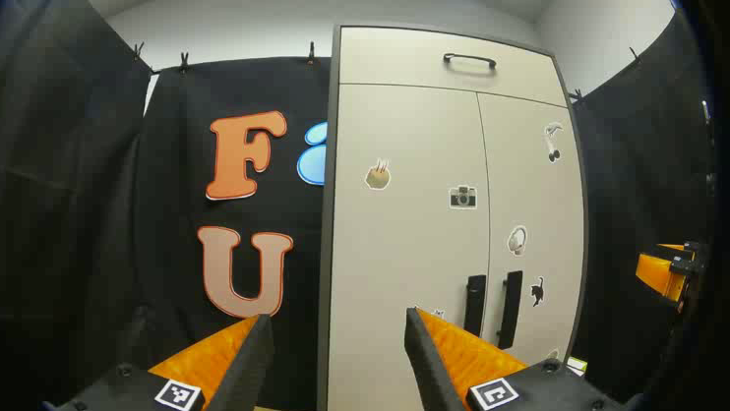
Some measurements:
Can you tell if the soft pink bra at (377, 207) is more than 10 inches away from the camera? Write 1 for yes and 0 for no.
not in view

Point to a pale grey shoe cabinet, then give the depth in inches.
(414, 252), 18.3 inches

